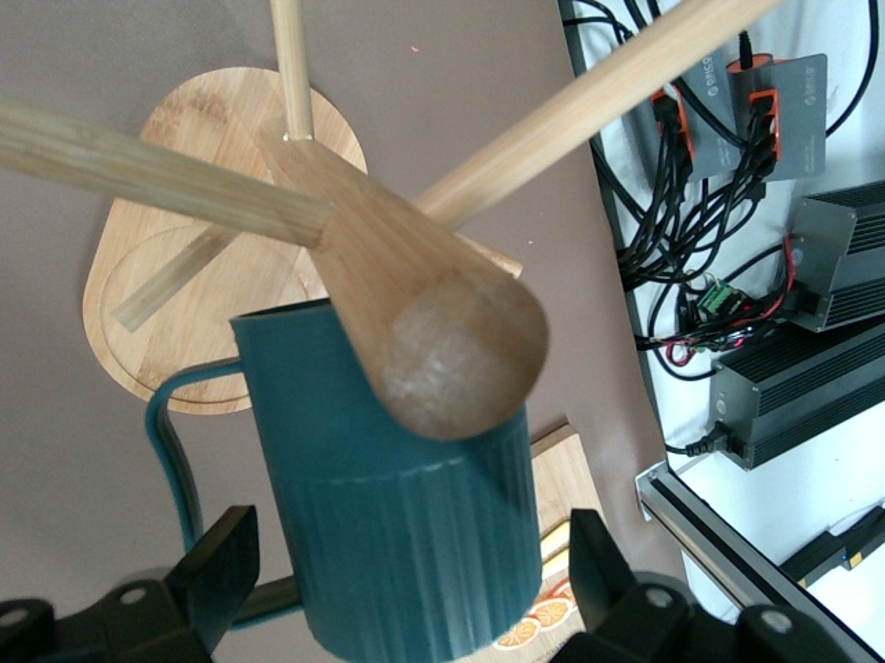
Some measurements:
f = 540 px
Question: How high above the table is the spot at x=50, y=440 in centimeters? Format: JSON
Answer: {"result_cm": 0.0}

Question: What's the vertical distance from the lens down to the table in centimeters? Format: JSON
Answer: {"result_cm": 34.5}

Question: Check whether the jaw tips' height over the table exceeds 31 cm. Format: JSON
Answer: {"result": false}

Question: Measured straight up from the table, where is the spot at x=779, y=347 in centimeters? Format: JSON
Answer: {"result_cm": 2.7}

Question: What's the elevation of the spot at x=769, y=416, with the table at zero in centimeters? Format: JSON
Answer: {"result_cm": 5.6}

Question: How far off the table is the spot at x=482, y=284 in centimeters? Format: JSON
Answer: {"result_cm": 29.0}

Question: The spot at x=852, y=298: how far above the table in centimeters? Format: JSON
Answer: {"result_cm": 5.8}

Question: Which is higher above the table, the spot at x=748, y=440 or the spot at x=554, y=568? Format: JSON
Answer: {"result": "spot at x=748, y=440"}

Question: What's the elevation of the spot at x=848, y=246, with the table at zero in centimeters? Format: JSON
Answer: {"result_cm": 5.6}

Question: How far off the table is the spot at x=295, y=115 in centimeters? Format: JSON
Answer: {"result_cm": 13.1}

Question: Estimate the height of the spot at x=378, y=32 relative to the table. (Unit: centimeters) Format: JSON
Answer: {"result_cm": 0.0}

